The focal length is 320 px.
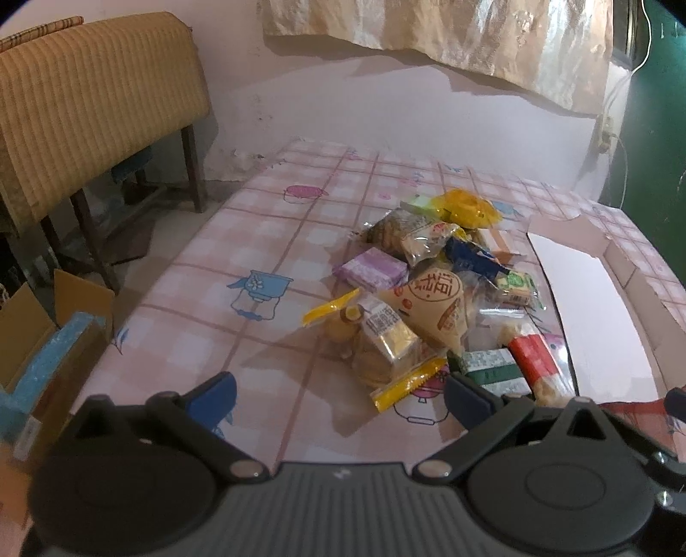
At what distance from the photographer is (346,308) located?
0.23m

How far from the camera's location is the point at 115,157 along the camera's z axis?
0.60 meters

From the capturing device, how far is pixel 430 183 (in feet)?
1.69

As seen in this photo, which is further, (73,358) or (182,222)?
(182,222)

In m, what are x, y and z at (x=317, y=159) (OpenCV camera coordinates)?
(-0.046, -0.261, 0.558)

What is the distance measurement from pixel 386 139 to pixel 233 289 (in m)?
0.95

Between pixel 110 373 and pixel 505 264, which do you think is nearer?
pixel 110 373

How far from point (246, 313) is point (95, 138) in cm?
68.6

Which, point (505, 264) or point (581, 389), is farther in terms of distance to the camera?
point (505, 264)

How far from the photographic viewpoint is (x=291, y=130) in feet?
3.39

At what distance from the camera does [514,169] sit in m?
1.00

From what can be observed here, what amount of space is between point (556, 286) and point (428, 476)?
367 millimetres

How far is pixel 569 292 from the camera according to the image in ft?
1.05

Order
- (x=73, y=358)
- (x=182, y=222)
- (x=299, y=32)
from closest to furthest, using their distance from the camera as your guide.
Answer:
1. (x=73, y=358)
2. (x=299, y=32)
3. (x=182, y=222)

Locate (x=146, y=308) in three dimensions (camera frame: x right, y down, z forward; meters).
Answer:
(-0.184, 0.009, 0.260)

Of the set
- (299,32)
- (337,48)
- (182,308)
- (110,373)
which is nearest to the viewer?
(110,373)

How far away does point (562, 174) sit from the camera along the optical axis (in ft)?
3.15

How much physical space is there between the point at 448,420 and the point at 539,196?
1.805ft

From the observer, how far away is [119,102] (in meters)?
0.54

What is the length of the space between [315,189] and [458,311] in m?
0.31

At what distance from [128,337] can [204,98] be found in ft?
3.08

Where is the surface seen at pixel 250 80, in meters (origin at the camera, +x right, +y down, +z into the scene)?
(-0.329, -0.777, 0.904)

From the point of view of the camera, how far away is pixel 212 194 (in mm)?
1213
